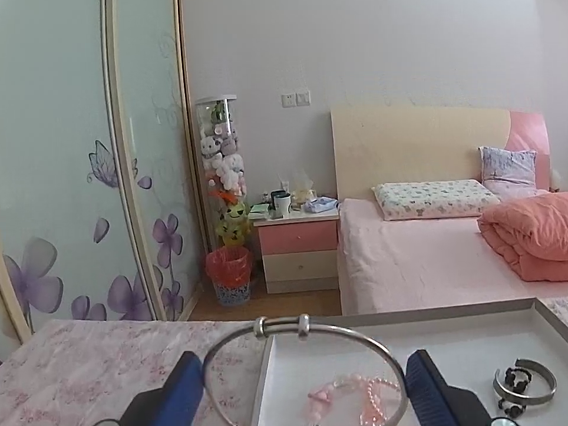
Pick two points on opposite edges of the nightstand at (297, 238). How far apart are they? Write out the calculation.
Real size ≈ 46.1 cm
Edge pixels: (295, 211), (301, 290)
Size in pixels = √((301 - 295)² + (290 - 211)²) = 79 px
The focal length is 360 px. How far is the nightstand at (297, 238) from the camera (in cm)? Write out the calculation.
Distance from the camera = focal length × real size / size in pixels = 360 × 46.1 / 79 = 210.1 cm
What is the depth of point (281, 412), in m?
0.306
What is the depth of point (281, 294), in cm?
209.6
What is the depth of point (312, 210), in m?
1.992
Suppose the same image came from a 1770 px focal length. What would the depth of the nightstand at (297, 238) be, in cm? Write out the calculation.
Distance from the camera = focal length × real size / size in pixels = 1770 × 46.1 / 79 = 1032.9 cm
